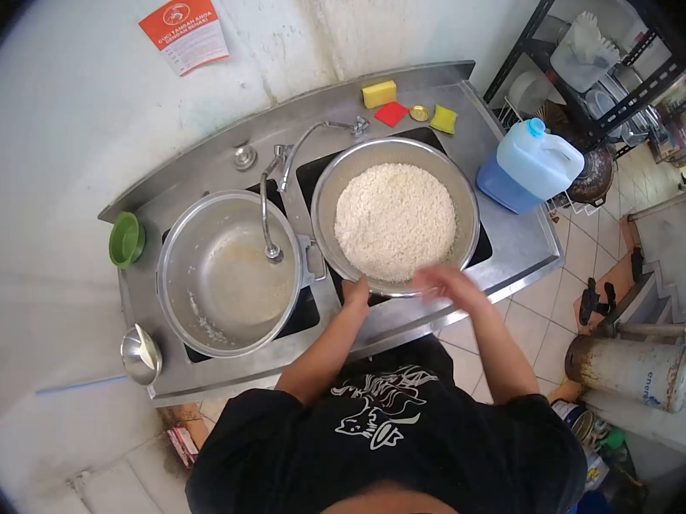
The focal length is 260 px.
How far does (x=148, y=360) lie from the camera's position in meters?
0.659

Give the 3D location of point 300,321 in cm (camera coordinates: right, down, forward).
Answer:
(-11.3, 17.3, 68.7)

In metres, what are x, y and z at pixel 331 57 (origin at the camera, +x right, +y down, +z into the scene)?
(-0.029, -0.548, 0.568)

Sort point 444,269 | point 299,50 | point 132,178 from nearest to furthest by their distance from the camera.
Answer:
1. point 444,269
2. point 299,50
3. point 132,178

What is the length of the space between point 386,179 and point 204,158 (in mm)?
619

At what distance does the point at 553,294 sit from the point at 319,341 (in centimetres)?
176.8

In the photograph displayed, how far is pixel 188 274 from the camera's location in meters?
0.815

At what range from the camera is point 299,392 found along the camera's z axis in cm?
42.7

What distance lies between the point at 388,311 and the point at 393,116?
611mm

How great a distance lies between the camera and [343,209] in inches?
32.02

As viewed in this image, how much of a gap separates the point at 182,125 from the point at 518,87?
3.723 ft

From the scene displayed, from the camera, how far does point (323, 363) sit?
46.9 centimetres

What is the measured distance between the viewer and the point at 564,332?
136.5cm

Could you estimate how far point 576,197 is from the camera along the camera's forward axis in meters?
0.672

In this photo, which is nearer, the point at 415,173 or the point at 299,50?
the point at 299,50

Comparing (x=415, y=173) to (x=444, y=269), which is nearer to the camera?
(x=444, y=269)

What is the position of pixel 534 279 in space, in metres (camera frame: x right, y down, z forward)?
(0.598, 0.065, 0.665)

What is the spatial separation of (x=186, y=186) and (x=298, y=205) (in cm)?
43.0

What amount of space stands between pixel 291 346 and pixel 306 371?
0.213 m

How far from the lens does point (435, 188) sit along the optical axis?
0.780 meters

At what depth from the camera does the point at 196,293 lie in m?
0.859

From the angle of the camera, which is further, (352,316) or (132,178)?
(132,178)

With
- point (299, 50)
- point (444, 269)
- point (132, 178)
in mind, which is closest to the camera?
point (444, 269)
